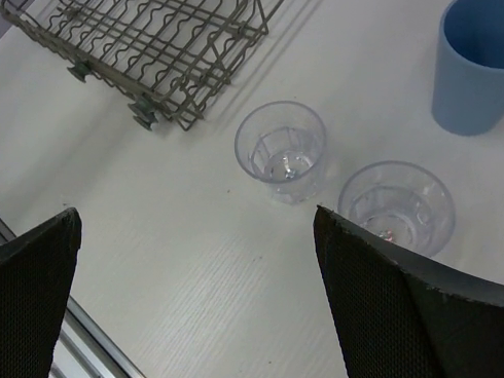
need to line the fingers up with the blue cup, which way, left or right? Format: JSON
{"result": "right"}
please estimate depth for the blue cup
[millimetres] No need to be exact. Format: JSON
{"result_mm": 358}
